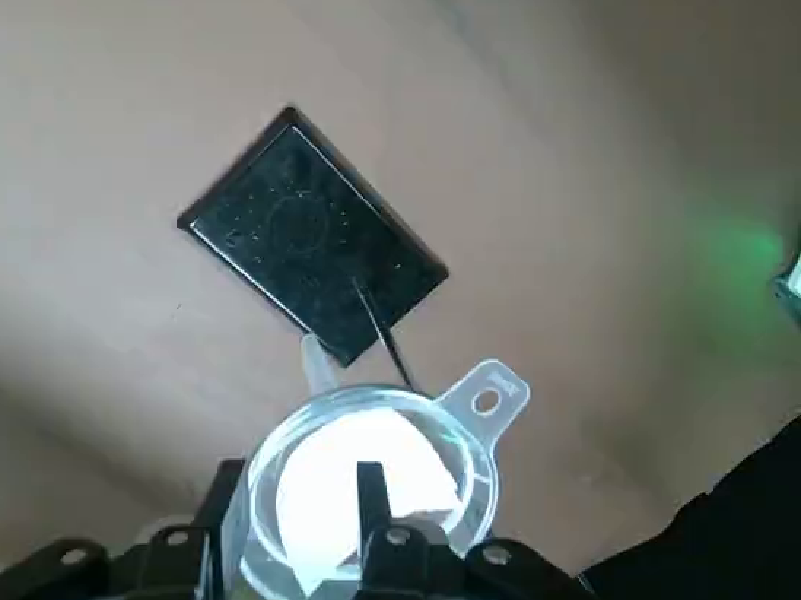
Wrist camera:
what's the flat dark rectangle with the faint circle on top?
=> It looks like a black scale or small platform with a shiny top.
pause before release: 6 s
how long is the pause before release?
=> The pause before release is 6 s.
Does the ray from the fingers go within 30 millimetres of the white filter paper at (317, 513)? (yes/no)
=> Yes
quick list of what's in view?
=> clear funnel-like container, white paper-like piece, black rectangular plate, thin dark rod, black gripper
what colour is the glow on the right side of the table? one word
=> green
